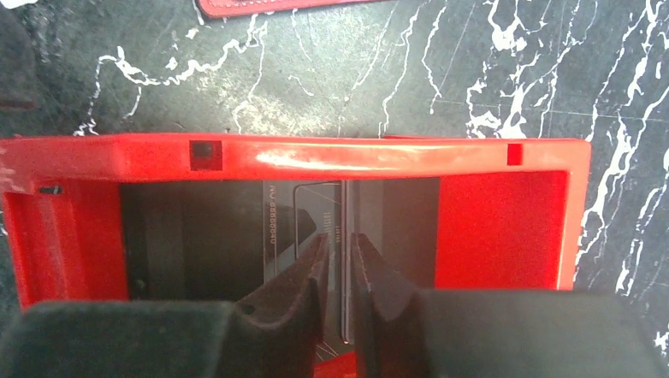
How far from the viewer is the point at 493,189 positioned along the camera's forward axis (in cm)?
15.5

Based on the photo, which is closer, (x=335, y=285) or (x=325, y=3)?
(x=325, y=3)

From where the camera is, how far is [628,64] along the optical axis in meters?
0.240

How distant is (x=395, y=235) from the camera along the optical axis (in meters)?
0.189

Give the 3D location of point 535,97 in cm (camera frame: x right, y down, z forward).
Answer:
(11.8, -5.4, 21.5)

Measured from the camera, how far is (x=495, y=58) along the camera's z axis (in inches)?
7.91

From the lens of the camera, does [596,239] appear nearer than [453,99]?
No

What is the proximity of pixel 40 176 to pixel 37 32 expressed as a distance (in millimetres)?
69

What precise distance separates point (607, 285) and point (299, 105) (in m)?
0.263

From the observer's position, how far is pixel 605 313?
3.2 cm

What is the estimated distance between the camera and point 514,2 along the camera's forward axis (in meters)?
0.200

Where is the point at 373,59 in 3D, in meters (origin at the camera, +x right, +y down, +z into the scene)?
(0.018, -0.061, 0.176)

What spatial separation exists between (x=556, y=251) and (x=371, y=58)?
4.47 inches

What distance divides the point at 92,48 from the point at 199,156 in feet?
0.302

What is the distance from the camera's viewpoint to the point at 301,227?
0.567 ft

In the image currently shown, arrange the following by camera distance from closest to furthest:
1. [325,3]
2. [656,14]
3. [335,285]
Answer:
[325,3]
[335,285]
[656,14]

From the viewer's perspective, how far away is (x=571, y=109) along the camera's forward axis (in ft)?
0.745

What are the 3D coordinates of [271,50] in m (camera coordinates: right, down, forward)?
(-0.027, -0.059, 0.159)

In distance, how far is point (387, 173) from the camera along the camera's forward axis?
9.8cm

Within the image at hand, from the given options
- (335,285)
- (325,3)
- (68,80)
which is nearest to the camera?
(68,80)

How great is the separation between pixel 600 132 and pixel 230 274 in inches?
9.68

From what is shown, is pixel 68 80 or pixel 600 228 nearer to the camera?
pixel 68 80

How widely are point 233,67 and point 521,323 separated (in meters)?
0.149
